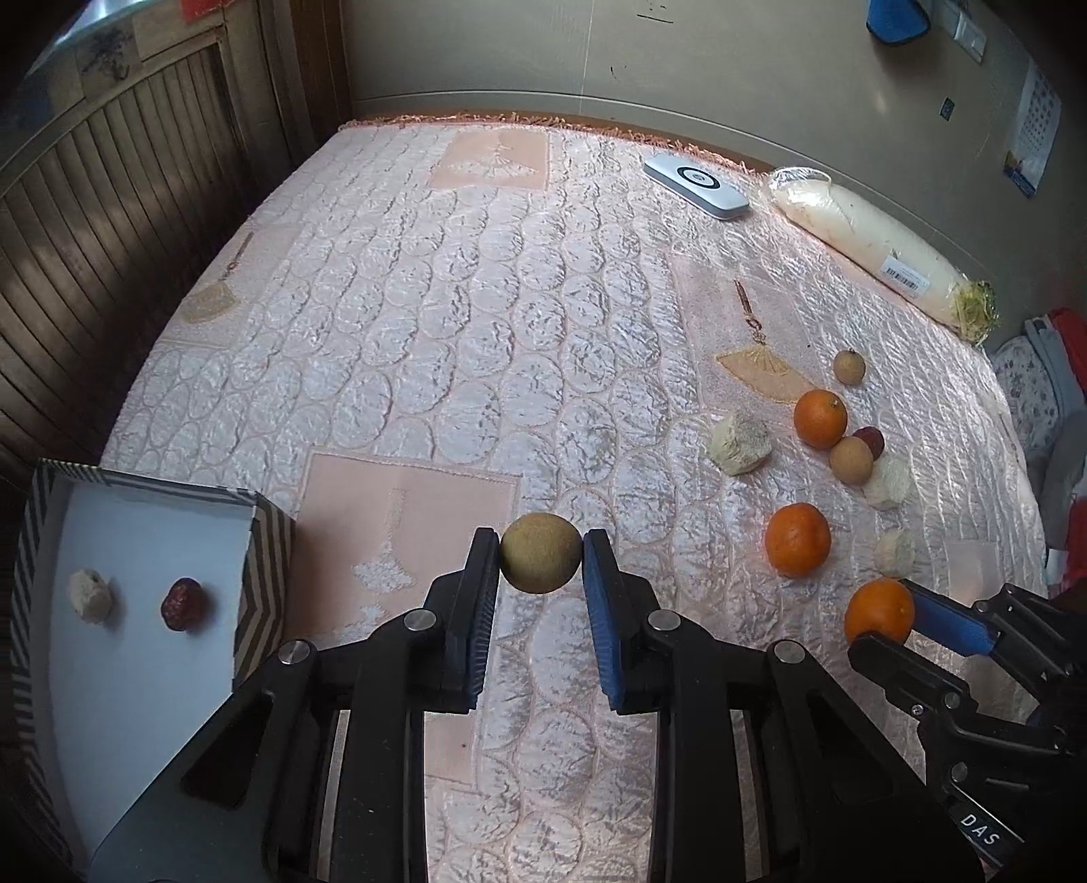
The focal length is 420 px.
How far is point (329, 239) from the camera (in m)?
0.258
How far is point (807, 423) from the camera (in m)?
0.193
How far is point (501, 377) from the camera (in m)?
0.207
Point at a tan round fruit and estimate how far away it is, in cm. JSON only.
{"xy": [541, 544], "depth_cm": 11.3}
